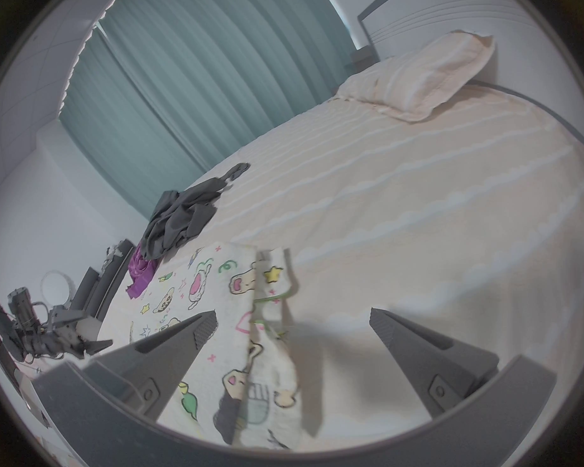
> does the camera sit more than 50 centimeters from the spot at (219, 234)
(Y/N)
N
